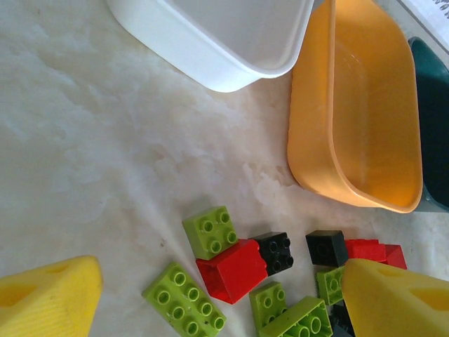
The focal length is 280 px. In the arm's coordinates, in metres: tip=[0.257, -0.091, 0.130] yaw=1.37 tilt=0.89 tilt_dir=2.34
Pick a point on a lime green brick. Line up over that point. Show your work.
Lime green brick: pixel (173, 294)
Where the gripper would land: (122, 254)
Offset right in the image ≈ 0.034 m
Offset up in the image ≈ -0.028 m
Image right, in the arm's axes = (cos(yaw), sin(yaw)) = (cos(1.37), sin(1.37)) = (0.199, 0.980)
Image up, in the arm's axes = (-sin(yaw), cos(yaw)) = (-0.980, 0.199)
Move = offset right × image right + offset up × image up = 0.034 × (0.199, 0.980) + (-0.028) × (-0.980, 0.199) = (0.034, 0.028) m
Goal = tip + move = (0.257, -0.091) + (0.034, 0.028) = (0.291, -0.063) m
Length of the move = √(0.034² + 0.028²) = 0.044 m
Lined up before the move (within 0.02 m)? 0.044 ≥ 0.02, so no
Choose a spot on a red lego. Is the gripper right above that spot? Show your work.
Red lego: pixel (237, 269)
Where the gripper would land: (122, 254)
Offset right in the image ≈ 0.074 m
Offset up in the image ≈ -0.012 m
Image right, in the arm's axes = (cos(yaw), sin(yaw)) = (cos(1.37), sin(1.37)) = (0.199, 0.980)
Image up, in the arm's axes = (-sin(yaw), cos(yaw)) = (-0.980, 0.199)
Move = offset right × image right + offset up × image up = 0.074 × (0.199, 0.980) + (-0.012) × (-0.980, 0.199) = (0.026, 0.070) m
Goal = tip + move = (0.257, -0.091) + (0.026, 0.070) = (0.283, -0.021) m
Length of the move = √(0.026² + 0.070²) = 0.075 m
Lined up (within 0.02 m)? 0.075 ≥ 0.02, so no
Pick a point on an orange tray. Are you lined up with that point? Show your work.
Orange tray: pixel (354, 147)
Where the gripper would land: (122, 254)
Offset right in the image ≈ 0.284 m
Offset up in the image ≈ 0.128 m
Image right, in the arm's axes = (cos(yaw), sin(yaw)) = (cos(1.37), sin(1.37)) = (0.199, 0.980)
Image up, in the arm's axes = (-sin(yaw), cos(yaw)) = (-0.980, 0.199)
Move = offset right × image right + offset up × image up = 0.284 × (0.199, 0.980) + 0.128 × (-0.980, 0.199) = (-0.069, 0.304) m
Goal = tip + move = (0.257, -0.091) + (-0.069, 0.304) = (0.188, 0.213) m
Length of the move = √((-0.069)² + 0.304²) = 0.312 m
Lined up (within 0.02 m)? 0.312 ≥ 0.02, so no
